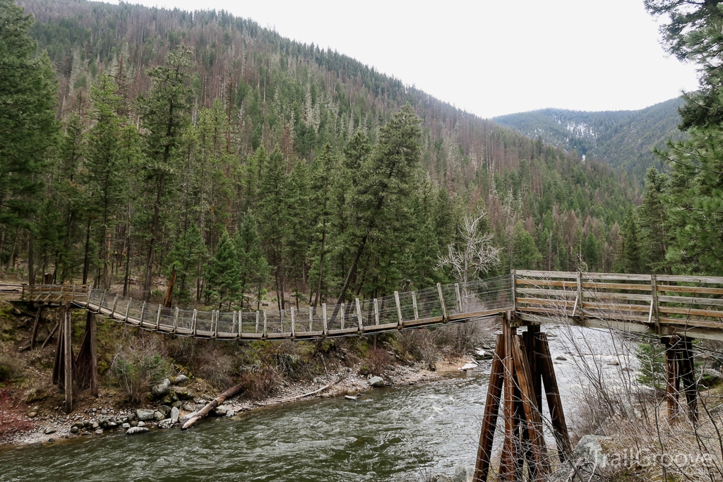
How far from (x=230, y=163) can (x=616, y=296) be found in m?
36.4

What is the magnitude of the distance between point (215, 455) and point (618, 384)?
11.5m

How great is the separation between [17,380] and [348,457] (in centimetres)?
1283

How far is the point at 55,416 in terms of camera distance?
14195 millimetres

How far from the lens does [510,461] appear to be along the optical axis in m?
8.08

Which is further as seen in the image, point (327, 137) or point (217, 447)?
point (327, 137)

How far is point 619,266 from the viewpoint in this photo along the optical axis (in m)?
42.4

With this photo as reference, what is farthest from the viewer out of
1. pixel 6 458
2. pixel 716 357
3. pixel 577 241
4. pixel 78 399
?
pixel 577 241

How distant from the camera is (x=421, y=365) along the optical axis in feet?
83.4

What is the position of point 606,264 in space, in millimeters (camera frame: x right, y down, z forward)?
(41913, 4113, 66625)

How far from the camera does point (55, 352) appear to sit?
1650 centimetres

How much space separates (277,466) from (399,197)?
13566 millimetres

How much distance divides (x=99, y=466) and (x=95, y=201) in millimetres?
15809

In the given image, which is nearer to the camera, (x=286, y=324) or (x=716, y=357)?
(x=716, y=357)

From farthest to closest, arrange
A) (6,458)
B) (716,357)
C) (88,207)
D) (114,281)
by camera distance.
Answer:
(114,281) > (88,207) > (6,458) > (716,357)

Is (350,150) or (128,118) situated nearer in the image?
(350,150)

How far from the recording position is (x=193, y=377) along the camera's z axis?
1816 centimetres

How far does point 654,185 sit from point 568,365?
14685 mm

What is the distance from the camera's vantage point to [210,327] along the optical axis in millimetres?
17688

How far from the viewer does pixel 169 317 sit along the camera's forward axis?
17.2 metres

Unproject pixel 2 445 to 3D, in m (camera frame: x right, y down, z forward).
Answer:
(-11.34, 6.47, 12.28)

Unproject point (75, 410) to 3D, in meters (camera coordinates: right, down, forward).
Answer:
(-10.80, 6.39, 14.67)

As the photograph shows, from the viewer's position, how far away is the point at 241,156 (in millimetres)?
58031
